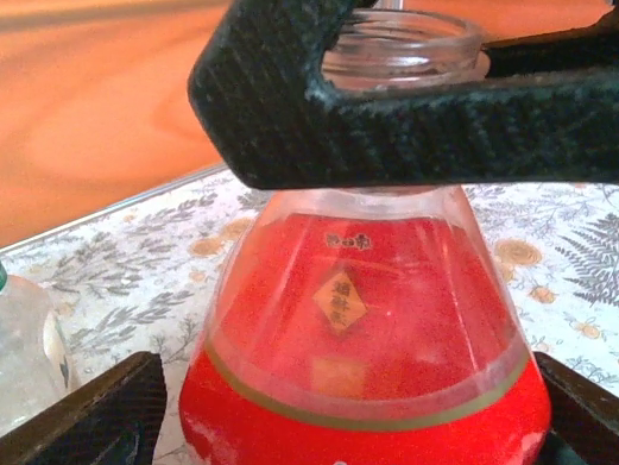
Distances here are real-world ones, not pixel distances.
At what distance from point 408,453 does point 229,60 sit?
0.186ft

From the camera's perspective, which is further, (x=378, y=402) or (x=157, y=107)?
(x=157, y=107)

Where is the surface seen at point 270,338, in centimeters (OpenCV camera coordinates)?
(-0.6, 1.7, 7.5)

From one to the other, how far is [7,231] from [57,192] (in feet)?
0.191

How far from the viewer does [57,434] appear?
64 mm

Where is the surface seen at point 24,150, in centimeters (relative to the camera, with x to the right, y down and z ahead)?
(-27.1, -7.8, 44.7)

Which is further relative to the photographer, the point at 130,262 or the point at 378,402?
the point at 130,262

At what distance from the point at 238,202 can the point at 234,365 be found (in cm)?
42.3

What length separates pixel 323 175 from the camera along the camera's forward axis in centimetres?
4.9

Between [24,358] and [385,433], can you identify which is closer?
[385,433]

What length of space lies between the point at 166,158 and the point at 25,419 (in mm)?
388

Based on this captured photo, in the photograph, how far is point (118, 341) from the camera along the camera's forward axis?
0.329 m

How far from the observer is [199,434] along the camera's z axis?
0.250 feet

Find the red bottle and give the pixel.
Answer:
[358,289]

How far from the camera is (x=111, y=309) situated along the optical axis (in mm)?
357

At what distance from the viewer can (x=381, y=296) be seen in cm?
7.5

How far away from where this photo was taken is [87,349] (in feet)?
1.066

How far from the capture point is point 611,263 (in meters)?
0.387
